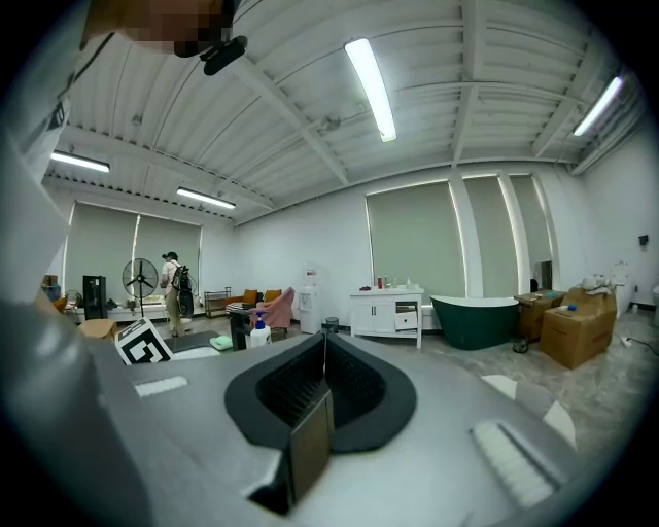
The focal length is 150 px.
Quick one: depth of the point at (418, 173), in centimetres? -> 235.1cm
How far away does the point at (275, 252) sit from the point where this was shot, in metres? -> 3.603m
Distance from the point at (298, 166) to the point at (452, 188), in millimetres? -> 2635mm
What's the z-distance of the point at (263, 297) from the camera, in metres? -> 3.612m
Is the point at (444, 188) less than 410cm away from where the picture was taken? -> yes
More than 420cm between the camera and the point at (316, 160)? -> no
